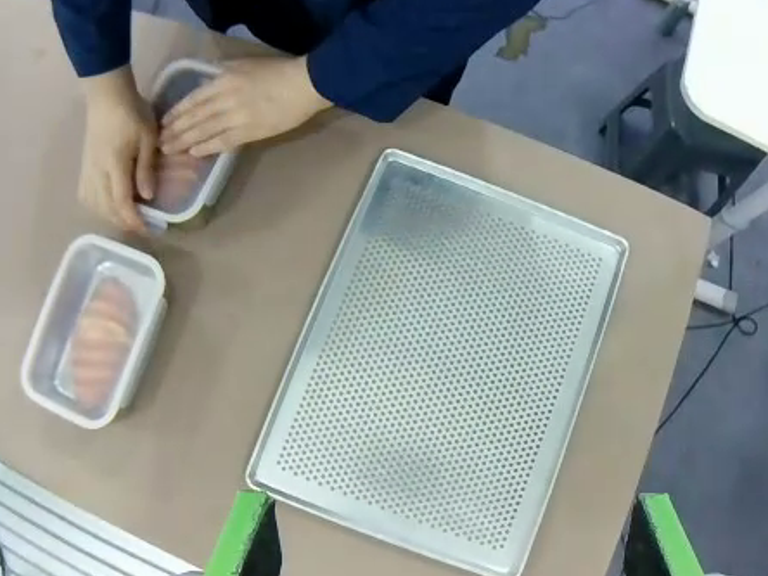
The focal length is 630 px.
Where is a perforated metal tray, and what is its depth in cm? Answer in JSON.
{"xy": [422, 416], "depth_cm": 65.8}
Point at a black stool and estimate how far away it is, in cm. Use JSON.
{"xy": [684, 149], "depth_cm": 130.7}
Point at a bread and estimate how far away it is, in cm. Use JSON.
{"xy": [102, 334], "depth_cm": 60.8}
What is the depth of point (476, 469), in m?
0.652
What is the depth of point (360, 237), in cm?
68.5
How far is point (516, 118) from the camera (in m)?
1.729
